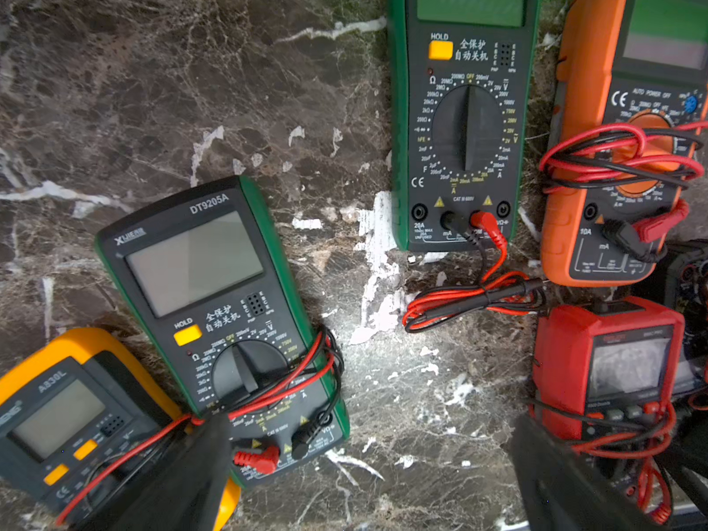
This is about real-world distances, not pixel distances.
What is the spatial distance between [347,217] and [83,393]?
172mm

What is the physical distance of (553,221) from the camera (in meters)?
0.186

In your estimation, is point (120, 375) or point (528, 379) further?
point (528, 379)

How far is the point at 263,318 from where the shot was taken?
0.572 ft

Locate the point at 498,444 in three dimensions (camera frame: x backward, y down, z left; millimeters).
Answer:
(-255, 147, -127)

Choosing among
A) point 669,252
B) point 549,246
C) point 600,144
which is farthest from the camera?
point 669,252

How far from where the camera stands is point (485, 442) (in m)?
0.253

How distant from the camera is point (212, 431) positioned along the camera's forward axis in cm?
8.5

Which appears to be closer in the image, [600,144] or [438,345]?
[600,144]

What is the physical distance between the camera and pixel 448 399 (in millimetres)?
239

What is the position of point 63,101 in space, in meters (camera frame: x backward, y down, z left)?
(-0.168, -0.082, 0.155)

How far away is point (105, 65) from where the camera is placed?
167mm

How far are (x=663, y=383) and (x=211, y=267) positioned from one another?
31.0cm

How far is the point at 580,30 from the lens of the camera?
16.7 cm

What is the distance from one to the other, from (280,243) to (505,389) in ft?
0.700

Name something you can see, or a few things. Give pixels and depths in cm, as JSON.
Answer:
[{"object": "green multimeter", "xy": [222, 317], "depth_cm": 17.2}, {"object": "red multimeter", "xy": [600, 363], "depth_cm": 18.9}]

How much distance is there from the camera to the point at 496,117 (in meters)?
0.169

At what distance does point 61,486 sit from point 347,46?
0.278 m
